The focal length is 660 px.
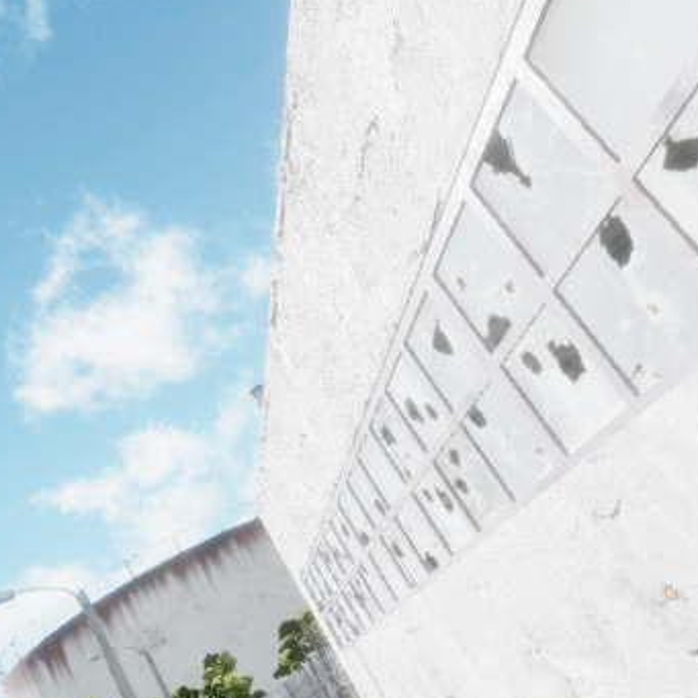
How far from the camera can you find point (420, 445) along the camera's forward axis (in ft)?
28.2

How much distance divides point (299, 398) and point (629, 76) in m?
7.86

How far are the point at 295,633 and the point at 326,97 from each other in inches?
2079

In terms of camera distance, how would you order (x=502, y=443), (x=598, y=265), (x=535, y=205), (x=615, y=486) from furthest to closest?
(x=502, y=443) → (x=598, y=265) → (x=535, y=205) → (x=615, y=486)

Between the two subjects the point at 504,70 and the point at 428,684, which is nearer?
the point at 504,70

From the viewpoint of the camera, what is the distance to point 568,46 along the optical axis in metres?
7.93

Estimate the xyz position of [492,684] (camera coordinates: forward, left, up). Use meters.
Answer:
(9.81, -2.21, -5.09)

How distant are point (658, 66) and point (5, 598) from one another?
23445 millimetres

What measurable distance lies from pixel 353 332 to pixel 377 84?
3673 millimetres

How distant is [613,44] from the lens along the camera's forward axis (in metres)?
8.41

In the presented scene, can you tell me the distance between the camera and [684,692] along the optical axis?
5534mm

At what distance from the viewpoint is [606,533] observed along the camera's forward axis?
5611 mm

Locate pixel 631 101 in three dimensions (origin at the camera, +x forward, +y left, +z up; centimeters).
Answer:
(1008, -466, 410)

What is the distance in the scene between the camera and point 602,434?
5166 mm

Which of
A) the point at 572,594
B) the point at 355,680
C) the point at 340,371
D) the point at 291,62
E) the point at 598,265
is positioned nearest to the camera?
the point at 572,594

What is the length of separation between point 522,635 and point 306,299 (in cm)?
552

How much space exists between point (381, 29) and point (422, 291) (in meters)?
2.54

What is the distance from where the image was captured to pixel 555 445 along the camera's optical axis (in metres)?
5.83

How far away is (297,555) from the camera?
763 inches

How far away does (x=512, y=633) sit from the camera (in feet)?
27.4

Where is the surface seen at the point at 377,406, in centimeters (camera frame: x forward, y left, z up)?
(938, -46, -81)

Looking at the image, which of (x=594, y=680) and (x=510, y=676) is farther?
(x=510, y=676)

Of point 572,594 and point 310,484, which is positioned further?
point 310,484
